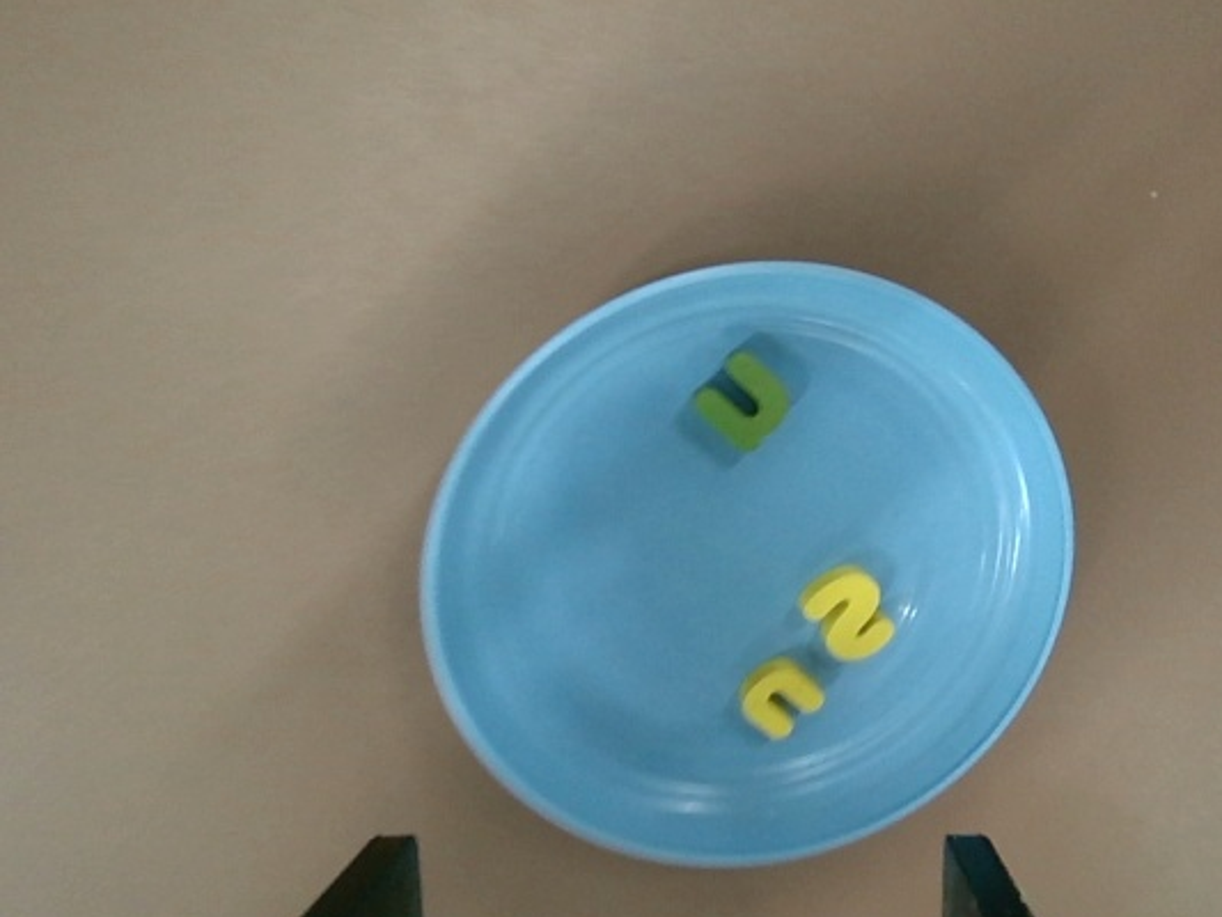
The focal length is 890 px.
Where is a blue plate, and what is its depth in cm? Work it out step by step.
Pixel: (597, 578)
Endpoints: (423, 563), (1071, 563)
Size in the image = 1071 − 423 = 648 px
Real size ≈ 19.5 cm
Depth = focal length × real size / size in the image = 890 × 19.5 / 648 = 26.8 cm
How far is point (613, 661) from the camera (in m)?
0.287
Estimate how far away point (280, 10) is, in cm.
21.9
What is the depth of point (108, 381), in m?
0.239
